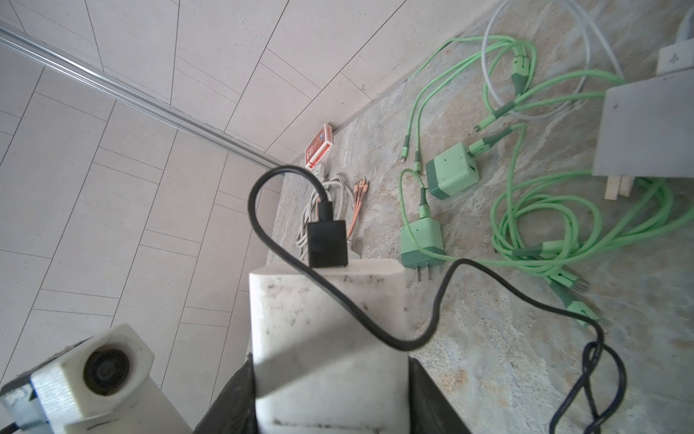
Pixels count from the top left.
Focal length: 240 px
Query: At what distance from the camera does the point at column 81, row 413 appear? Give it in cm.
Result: 10.4 cm
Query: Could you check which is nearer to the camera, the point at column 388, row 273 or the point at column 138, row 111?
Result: the point at column 388, row 273
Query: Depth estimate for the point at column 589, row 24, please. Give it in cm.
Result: 21.4 cm
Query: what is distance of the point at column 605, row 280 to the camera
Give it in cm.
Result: 16.7 cm
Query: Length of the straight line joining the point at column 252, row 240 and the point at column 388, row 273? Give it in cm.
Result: 73.0 cm
